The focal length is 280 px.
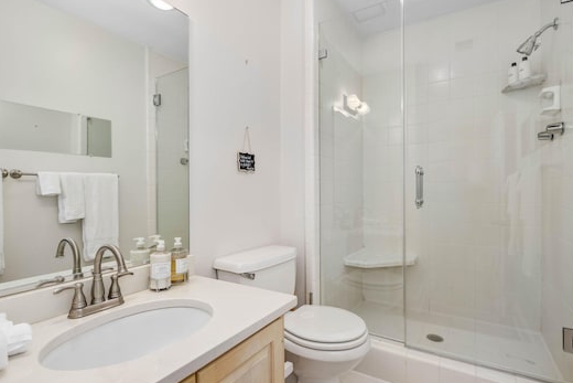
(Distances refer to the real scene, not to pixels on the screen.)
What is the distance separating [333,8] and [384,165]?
1244 millimetres

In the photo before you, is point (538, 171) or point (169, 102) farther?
point (538, 171)

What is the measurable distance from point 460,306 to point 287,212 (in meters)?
1.44

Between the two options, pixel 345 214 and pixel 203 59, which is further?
pixel 345 214

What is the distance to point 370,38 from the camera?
2391 mm

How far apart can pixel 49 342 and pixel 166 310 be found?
12.5 inches

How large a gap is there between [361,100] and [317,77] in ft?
2.09

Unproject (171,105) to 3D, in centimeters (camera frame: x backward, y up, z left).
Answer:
(-124, 37, 49)

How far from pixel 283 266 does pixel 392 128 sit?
1.48m

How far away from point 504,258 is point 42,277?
8.00 ft

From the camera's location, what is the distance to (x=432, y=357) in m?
1.53

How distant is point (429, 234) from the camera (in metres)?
2.16

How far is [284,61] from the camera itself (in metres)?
1.94

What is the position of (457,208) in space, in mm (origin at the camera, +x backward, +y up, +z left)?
(-2074, -123, -1290)

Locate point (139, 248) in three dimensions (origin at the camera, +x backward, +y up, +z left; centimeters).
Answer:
(-111, -22, 56)

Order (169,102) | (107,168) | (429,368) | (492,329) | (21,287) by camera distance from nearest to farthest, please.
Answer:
1. (21,287)
2. (107,168)
3. (169,102)
4. (429,368)
5. (492,329)

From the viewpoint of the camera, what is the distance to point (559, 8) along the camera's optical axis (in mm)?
1439

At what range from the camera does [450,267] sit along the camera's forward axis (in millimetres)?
2090

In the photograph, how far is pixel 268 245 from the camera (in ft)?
5.81

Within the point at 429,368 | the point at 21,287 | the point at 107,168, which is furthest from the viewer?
the point at 429,368

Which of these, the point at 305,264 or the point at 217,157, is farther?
the point at 305,264

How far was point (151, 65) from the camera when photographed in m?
1.18

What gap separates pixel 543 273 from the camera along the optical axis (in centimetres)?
167
